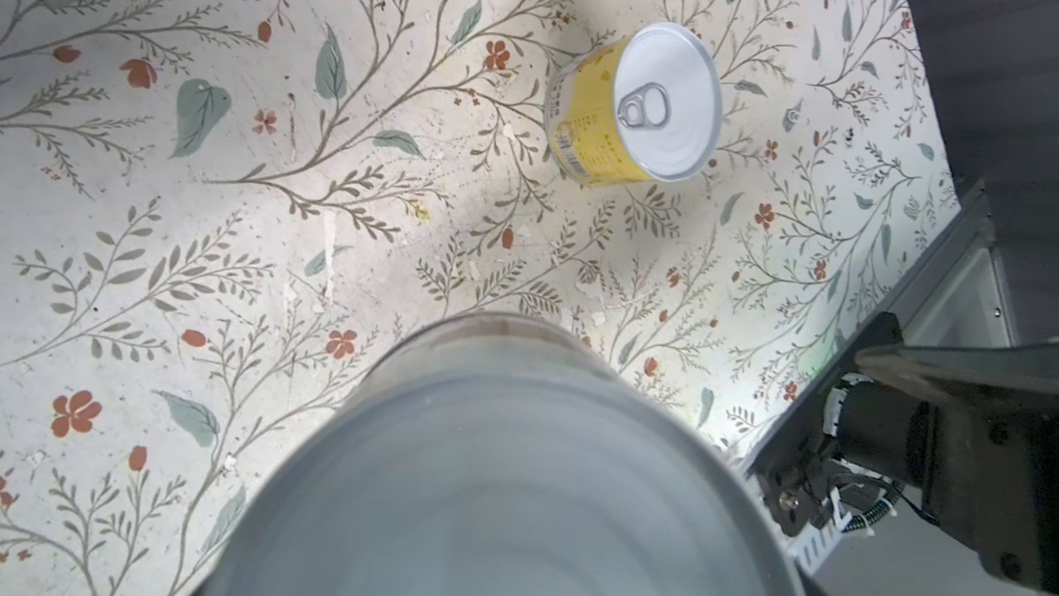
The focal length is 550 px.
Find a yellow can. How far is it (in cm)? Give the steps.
Location: (631, 113)
Edge pixels: (544, 106), (720, 100)
Size in pixels = √((720 - 544)² + (106 - 100)²) = 176 px
True size ≈ 9.4 cm
Distance = focal length · true size / size in pixels = 550 · 9.4 / 176 = 29.4 cm
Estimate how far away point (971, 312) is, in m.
0.562
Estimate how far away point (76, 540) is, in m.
0.218
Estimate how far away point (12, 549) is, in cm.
20.9
